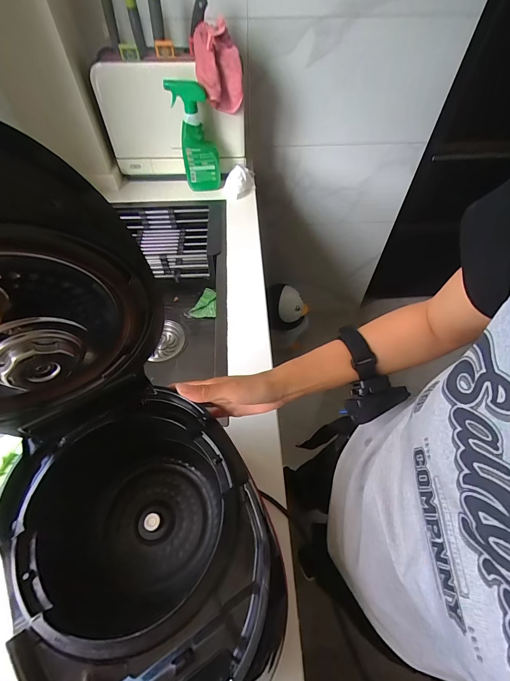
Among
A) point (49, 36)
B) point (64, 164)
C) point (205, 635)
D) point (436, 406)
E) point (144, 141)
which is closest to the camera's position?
point (64, 164)

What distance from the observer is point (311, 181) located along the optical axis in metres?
1.191

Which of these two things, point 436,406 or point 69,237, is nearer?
point 69,237

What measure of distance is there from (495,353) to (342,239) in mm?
1347

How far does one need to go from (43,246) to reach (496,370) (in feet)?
0.993

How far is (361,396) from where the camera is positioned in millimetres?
371

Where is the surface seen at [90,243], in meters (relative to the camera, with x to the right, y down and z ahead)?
(-0.118, -0.069, 0.231)

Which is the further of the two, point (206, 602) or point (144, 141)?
point (144, 141)

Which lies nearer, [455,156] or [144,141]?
[144,141]

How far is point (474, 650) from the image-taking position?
191mm

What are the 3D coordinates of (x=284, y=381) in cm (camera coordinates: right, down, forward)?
(3.3, 4.6, 36.3)

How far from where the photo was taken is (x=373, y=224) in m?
1.352

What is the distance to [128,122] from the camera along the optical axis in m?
0.860

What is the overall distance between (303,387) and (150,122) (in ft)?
2.780

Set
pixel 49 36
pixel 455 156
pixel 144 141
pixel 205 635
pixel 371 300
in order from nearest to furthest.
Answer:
pixel 205 635, pixel 49 36, pixel 144 141, pixel 455 156, pixel 371 300

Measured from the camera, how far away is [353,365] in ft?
1.226

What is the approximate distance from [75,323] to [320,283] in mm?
1508

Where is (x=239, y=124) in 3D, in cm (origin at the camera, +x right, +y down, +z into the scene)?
(-4.1, -57.3, 86.9)

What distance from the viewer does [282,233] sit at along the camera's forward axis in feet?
4.623

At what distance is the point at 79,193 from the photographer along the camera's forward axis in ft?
0.679

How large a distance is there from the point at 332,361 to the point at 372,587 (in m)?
0.232

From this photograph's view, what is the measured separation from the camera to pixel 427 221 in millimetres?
1417

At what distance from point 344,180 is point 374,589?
1200 mm
